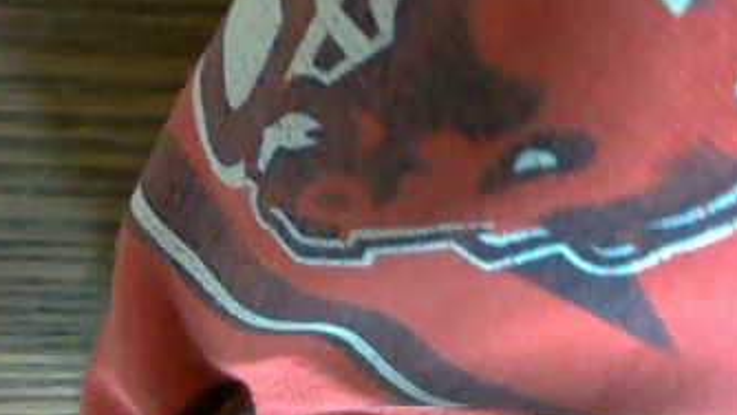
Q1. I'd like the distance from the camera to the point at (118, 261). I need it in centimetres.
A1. 8.8 centimetres

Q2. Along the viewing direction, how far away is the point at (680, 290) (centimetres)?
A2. 7.8 centimetres

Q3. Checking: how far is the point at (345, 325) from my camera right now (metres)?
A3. 0.084 metres

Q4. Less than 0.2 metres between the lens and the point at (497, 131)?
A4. Yes

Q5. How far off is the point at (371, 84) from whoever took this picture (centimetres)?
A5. 7.1 centimetres

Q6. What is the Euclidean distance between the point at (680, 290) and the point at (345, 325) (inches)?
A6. 1.5 inches

